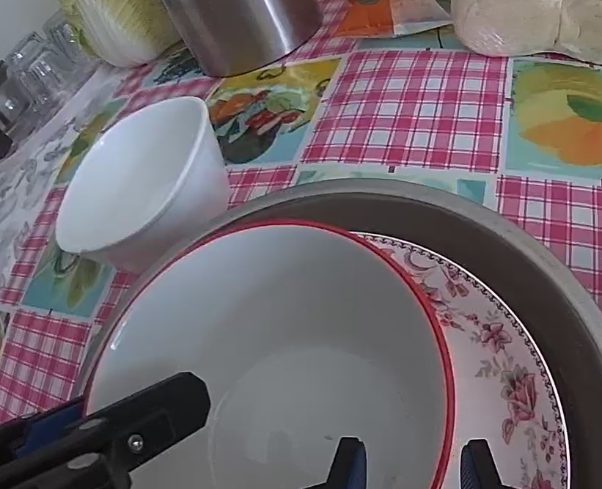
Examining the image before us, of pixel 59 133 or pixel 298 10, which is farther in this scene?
pixel 59 133

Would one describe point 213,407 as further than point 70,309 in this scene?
No

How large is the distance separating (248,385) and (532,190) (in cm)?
17.6

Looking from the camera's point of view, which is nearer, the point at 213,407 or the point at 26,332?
the point at 213,407

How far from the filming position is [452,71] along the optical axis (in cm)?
28.9

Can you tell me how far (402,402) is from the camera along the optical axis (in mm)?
133

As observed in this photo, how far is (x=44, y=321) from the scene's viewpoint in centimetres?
31.6

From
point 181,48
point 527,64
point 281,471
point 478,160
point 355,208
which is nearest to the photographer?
point 281,471

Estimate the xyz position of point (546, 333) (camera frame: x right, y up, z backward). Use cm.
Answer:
(7.8, -2.7, -12.6)

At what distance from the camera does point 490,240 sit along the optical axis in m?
0.151

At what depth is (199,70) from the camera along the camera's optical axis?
1.400ft

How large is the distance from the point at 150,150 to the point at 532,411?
0.285m

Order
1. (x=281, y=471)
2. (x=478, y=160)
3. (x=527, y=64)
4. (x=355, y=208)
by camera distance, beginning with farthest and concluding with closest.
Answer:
(x=527, y=64) → (x=478, y=160) → (x=355, y=208) → (x=281, y=471)

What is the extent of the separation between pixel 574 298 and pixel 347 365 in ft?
0.265

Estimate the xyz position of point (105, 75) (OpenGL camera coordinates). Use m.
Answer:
(-0.261, 0.225, -0.522)

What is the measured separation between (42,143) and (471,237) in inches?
21.26

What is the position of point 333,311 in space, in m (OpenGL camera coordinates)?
(0.011, -0.022, -0.144)

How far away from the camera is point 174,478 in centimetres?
13.7

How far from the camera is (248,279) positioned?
15.0cm

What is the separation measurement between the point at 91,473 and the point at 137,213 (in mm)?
268

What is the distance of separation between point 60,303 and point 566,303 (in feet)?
1.100

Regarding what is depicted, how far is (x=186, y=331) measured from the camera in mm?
154

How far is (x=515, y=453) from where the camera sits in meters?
0.122
